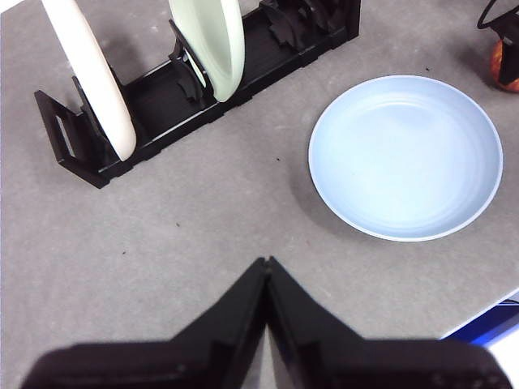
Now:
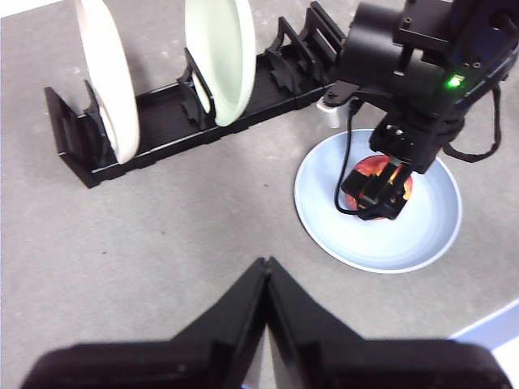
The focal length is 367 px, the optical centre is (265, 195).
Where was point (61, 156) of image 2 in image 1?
[60, 163]
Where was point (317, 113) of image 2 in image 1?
[326, 66]
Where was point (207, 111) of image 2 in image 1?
[204, 86]
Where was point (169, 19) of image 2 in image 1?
out of view
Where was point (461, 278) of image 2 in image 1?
[507, 235]
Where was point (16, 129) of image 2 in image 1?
[21, 137]
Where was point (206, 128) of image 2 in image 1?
[206, 106]
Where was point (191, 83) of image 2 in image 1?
[185, 58]
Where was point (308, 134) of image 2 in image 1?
[319, 94]
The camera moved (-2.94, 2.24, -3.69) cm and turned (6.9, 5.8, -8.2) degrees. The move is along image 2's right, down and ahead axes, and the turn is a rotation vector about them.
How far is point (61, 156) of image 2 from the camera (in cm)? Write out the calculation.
Match in image 1: (60, 163)
Lens distortion: small
Corrected for the turn = (60, 163) rotated by (-6.9, -5.8, 8.2) degrees = (14, 173)
Disparity in x = 14 - 61 = -47 px
Pixels from centre = 14 - 265 = -251 px
Depth = (focal length * move right - pixels from centre * move ahead) / disparity = (367 * (-2.94) - (-251) * (-3.69)) / (-47) = (-1078.98 - 926.19) / (-47) = -2005.17 / (-47) = 42.7 cm
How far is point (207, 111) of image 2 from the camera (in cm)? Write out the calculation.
Match in image 1: (204, 86)
Lens distortion: small
Corrected for the turn = (204, 86) rotated by (-6.9, -5.8, 8.2) degrees = (181, 121)
Disparity in x = 181 - 207 = -26 px
Pixels from centre = 181 - 265 = -84 px
Depth = (focal length * move right - pixels from centre * move ahead) / disparity = (367 * (-2.94) - (-84) * (-3.69)) / (-26) = (-1078.98 - 309.96) / (-26) = -1388.94 / (-26) = 53.4 cm
